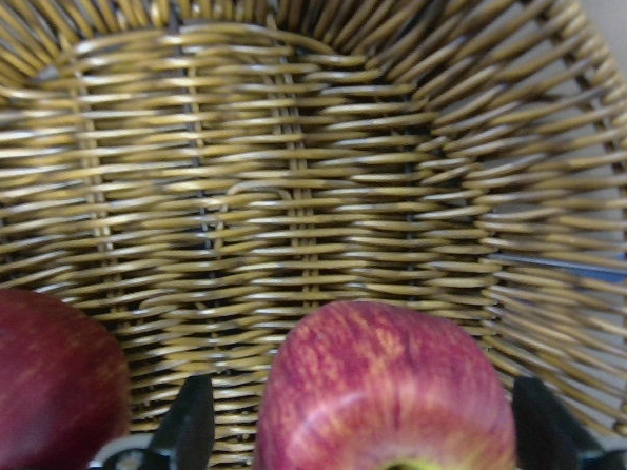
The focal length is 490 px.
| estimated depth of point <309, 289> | 0.178 metres |
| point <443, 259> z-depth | 0.176 metres |
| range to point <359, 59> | 0.155 metres |
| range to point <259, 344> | 0.182 metres |
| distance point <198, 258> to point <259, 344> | 0.039 metres |
